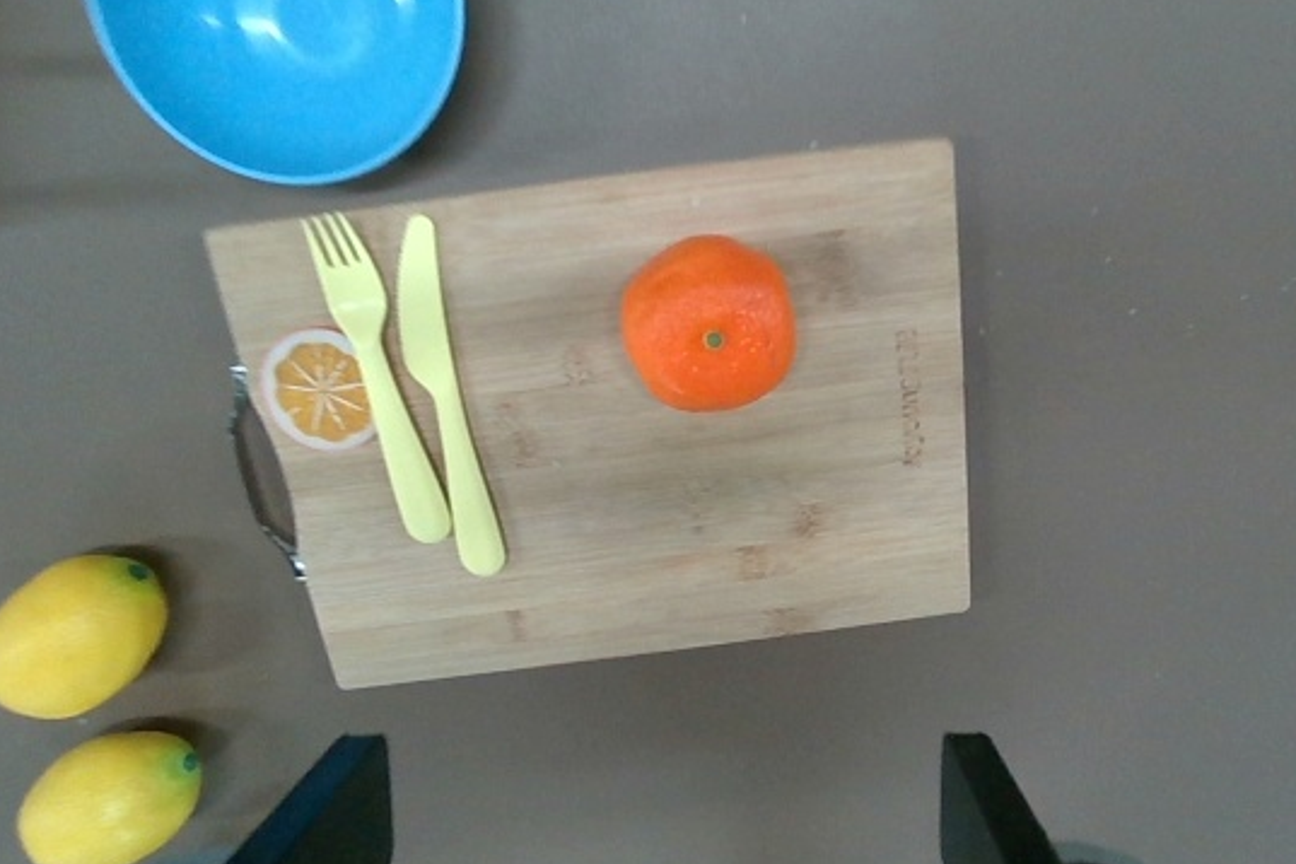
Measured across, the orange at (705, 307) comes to 69 millimeters.
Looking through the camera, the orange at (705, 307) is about 368 millimeters away.
